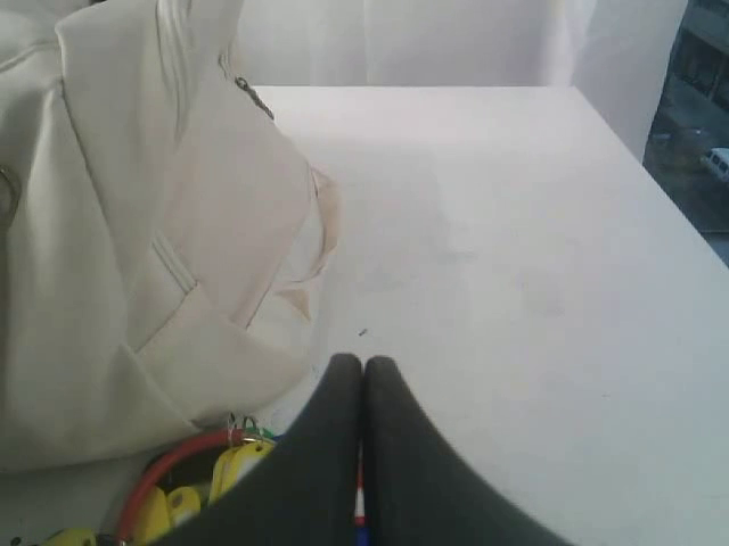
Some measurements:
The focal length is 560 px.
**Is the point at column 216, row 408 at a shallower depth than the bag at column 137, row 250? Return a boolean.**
false

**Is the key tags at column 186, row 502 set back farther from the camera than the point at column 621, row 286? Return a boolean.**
false

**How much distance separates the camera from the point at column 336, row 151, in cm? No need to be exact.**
56

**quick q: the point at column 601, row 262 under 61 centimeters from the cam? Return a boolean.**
true

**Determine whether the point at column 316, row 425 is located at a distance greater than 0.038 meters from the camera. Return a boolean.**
true

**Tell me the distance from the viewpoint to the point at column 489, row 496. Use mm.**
70

